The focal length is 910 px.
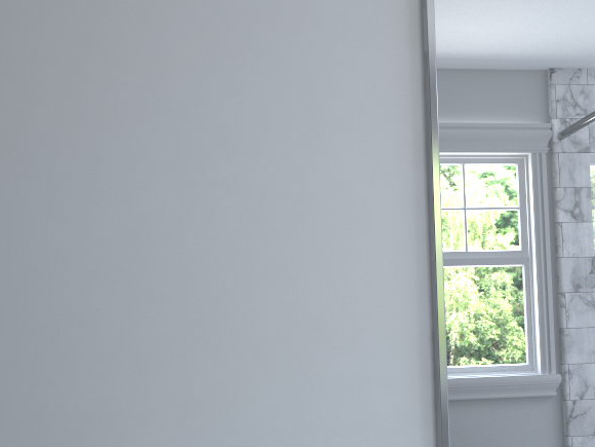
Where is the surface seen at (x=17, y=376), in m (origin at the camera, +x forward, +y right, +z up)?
(1.68, -0.50, -0.28)

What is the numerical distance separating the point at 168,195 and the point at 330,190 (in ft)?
1.01

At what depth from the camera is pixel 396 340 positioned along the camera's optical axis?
174 cm

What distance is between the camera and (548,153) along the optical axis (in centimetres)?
178

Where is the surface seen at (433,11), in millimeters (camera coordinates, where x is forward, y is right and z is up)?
(1789, 268, 417)

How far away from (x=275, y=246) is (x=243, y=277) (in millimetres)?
85

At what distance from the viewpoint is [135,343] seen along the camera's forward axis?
170cm

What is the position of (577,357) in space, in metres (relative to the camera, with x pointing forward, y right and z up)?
(1.73, 0.55, -0.26)

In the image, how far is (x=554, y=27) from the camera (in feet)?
5.93

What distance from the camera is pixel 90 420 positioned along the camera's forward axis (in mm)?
1681

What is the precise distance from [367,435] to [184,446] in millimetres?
342

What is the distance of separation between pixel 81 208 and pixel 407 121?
642mm

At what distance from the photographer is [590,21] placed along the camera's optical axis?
5.96 feet

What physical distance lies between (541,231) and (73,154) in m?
0.90

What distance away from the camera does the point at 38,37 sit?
5.76 feet

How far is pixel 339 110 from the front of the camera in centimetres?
178

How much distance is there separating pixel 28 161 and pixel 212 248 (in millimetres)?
371

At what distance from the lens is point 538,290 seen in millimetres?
1743
